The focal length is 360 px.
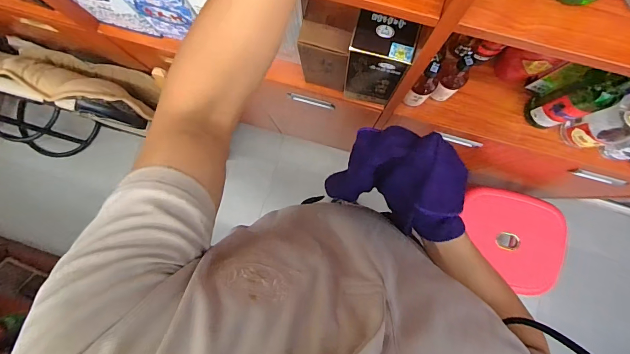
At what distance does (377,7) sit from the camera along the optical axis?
374 millimetres

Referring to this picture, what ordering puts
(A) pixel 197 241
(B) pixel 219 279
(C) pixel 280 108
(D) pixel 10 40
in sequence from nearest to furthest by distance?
(B) pixel 219 279 → (A) pixel 197 241 → (D) pixel 10 40 → (C) pixel 280 108

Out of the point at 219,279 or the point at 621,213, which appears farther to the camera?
the point at 621,213

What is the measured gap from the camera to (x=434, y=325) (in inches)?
10.49

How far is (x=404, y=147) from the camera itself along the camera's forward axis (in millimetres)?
411

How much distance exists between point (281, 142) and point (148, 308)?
1297 millimetres

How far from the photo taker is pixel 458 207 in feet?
1.402

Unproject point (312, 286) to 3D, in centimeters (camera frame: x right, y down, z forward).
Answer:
(-0.2, 8.2, 27.2)

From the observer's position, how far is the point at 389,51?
501 mm

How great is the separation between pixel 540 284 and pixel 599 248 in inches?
35.64

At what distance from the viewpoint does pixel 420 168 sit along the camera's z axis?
39.7 centimetres

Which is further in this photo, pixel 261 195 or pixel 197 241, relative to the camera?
pixel 261 195

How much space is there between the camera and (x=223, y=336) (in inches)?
8.43

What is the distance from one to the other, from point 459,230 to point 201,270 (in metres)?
0.317

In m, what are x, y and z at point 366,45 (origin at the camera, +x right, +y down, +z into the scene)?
(0.072, -0.182, 0.505)

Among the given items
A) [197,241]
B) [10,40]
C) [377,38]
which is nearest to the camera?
[197,241]

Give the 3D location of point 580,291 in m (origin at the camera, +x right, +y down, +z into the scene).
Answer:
(1.291, 0.557, 1.765)

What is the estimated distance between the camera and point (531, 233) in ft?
3.629

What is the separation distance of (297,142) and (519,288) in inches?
36.49

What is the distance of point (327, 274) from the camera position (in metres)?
0.292

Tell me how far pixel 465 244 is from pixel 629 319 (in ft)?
6.096

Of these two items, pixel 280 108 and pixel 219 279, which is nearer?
pixel 219 279

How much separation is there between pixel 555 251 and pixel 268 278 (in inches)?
43.66
